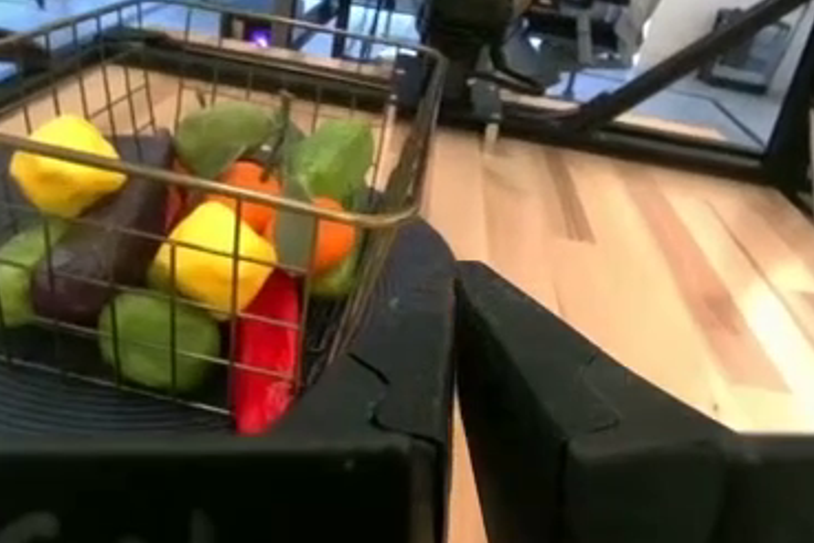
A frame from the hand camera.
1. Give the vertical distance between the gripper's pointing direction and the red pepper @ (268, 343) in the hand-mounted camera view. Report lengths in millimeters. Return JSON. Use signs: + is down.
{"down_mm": 123}
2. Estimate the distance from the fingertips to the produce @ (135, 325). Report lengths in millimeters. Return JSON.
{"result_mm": 237}
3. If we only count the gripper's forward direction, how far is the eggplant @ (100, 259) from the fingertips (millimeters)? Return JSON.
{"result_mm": 197}
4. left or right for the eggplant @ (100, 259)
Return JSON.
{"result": "left"}
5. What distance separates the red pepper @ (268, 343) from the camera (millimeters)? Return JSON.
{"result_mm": 314}
